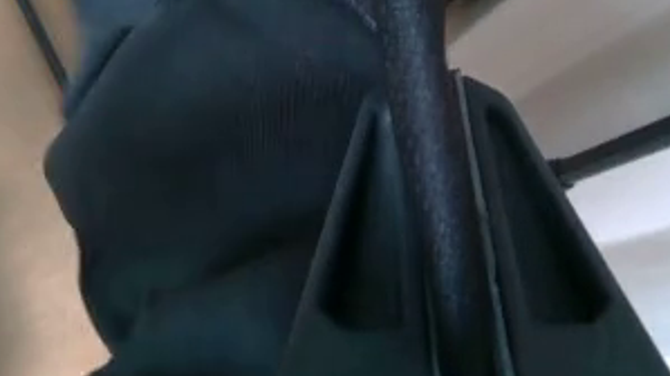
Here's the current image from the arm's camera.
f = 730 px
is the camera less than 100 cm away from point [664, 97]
yes
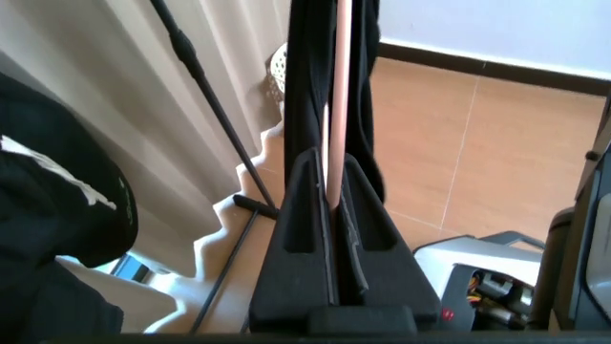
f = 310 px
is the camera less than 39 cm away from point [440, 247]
no
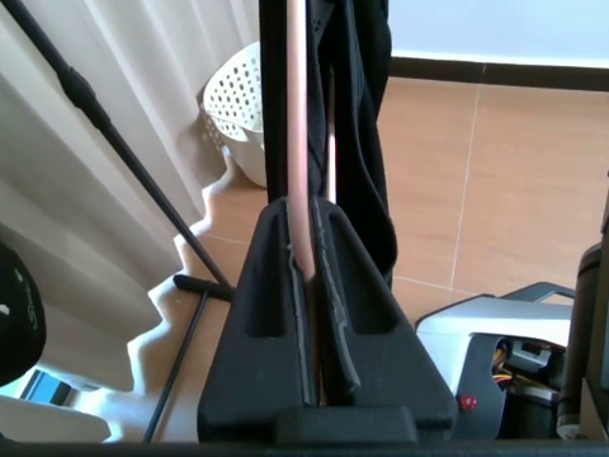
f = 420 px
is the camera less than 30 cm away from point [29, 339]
no
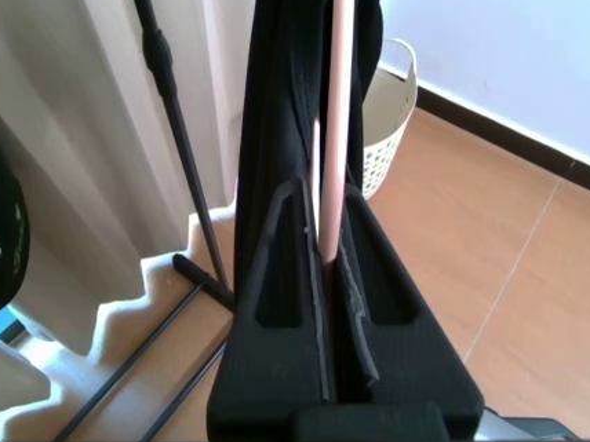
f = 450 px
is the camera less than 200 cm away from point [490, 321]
yes
